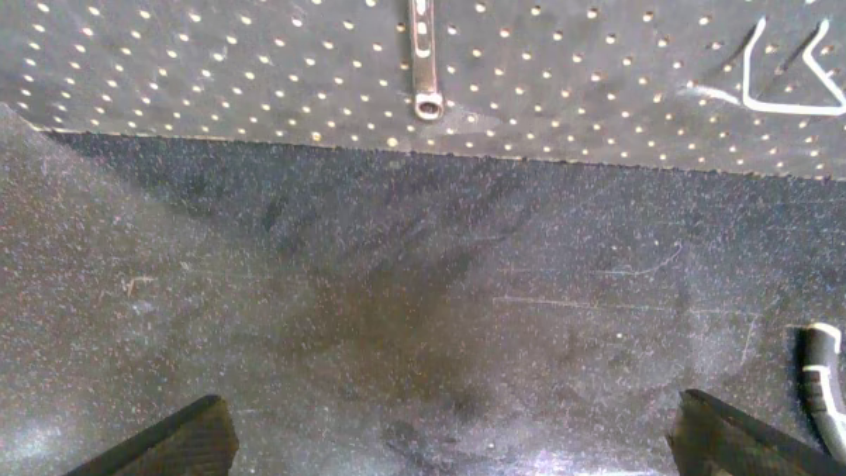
(1) With the gripper at the image centre, which of its sides is more likely to bump the pliers seen at (836, 428), right or left? Answer in JSON.
Solution: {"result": "right"}
(2) If the pliers seen at (836, 428) were dragged vertically to the bottom of the photo, would the bottom-left quarter contain it? Answer in JSON.
Solution: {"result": "no"}
(3) If the robot shifts sideways to the camera's left, does it go toward or away from the pegboard seen at (586, 82)? Answer in JSON.
Solution: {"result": "away from"}
